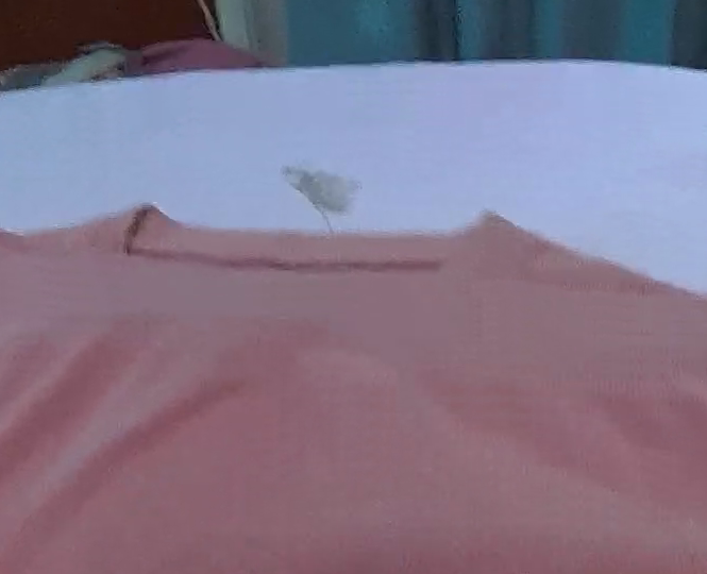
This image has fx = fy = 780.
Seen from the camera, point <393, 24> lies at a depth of 131 cm.
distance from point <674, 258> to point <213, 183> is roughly 23 cm
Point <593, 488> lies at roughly 20 cm from the camera.
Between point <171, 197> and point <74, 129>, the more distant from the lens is point <74, 129>.
